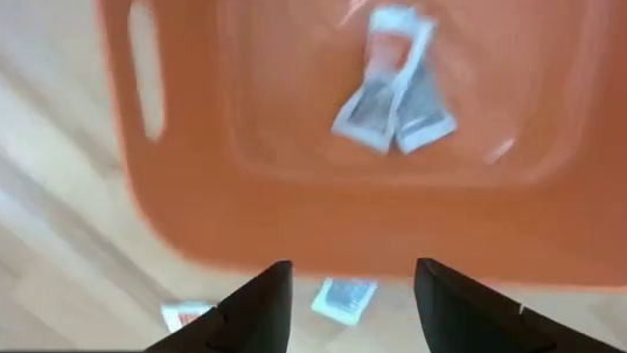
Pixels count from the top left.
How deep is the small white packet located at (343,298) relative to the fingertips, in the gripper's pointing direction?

Roughly 105 mm.

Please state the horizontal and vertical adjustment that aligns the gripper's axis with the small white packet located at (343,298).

Right: 7 mm, then down: 80 mm.

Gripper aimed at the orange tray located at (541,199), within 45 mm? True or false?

False

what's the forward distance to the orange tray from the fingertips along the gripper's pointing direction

Approximately 80 mm.

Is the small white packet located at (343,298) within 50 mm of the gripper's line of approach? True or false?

False

